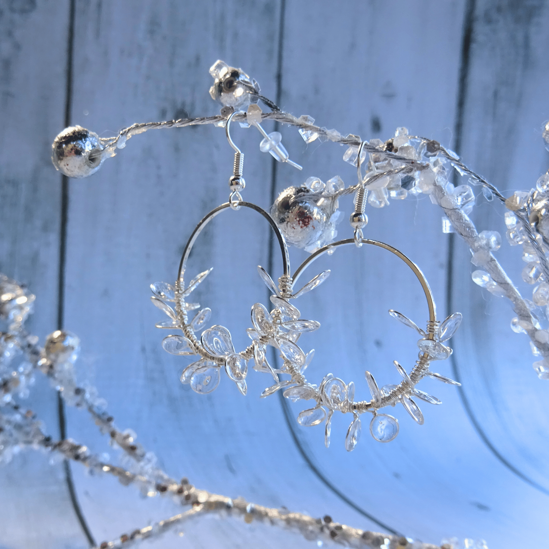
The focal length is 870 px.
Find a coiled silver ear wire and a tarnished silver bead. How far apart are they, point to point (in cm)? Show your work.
Coiled silver ear wire: pixel (359, 203), depth ≈ 15.6 cm
Tarnished silver bead: pixel (300, 216), depth ≈ 15.8 cm
Gap across the image ≈ 1.1 cm
Depth gap = 15.8 - 15.6 = 0.2 cm
Straight-line distance = sqrt(gap across the image^2 + depth gap^2) = sqrt(1.1^2 + 0.2^2) = 1.1 cm
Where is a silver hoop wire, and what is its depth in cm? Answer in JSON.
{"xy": [389, 249], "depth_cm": 15.4}
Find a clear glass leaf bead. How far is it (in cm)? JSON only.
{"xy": [178, 345], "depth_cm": 17.5}
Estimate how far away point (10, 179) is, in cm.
23.1
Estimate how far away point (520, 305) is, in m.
0.157
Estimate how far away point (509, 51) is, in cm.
22.1
